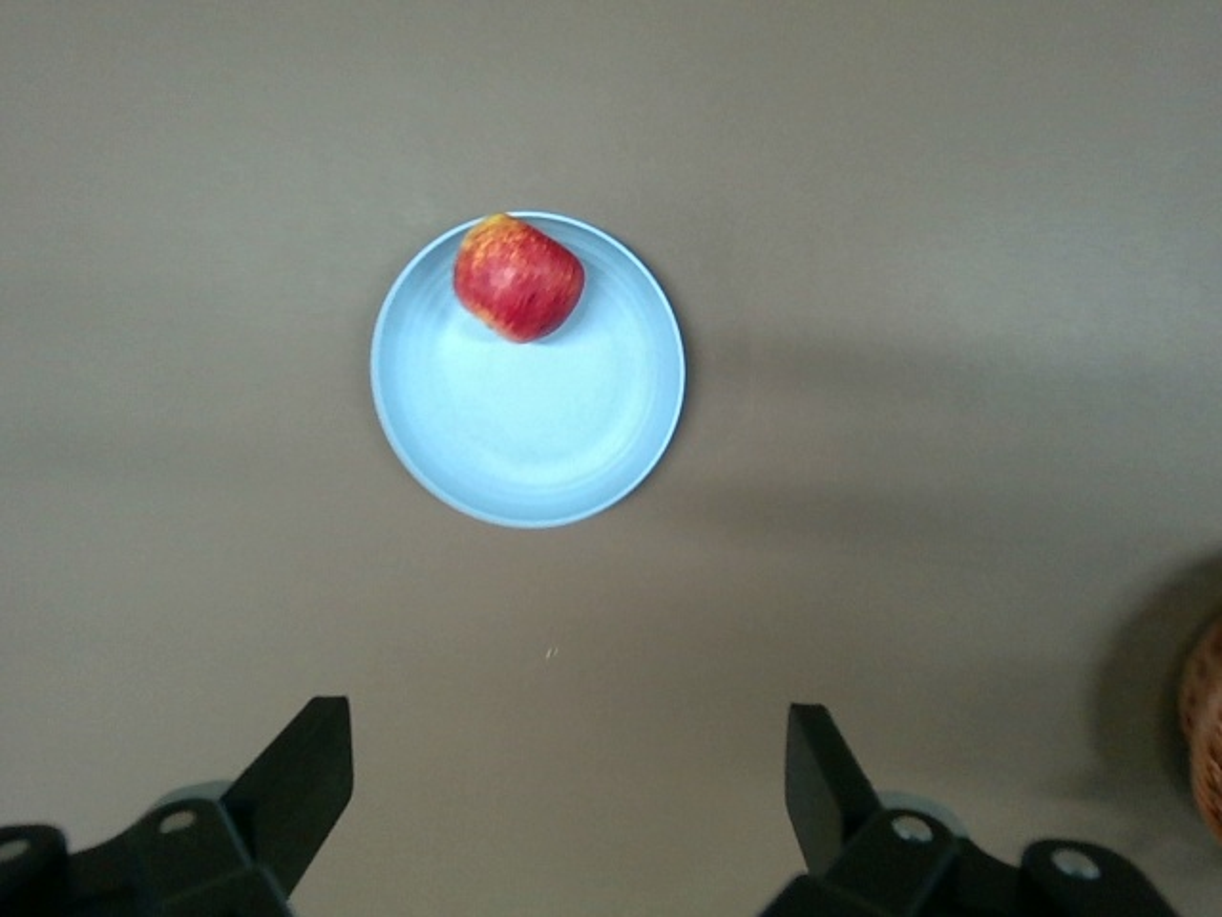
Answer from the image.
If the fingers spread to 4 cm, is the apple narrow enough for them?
No.

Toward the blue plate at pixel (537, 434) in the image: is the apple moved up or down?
Down.

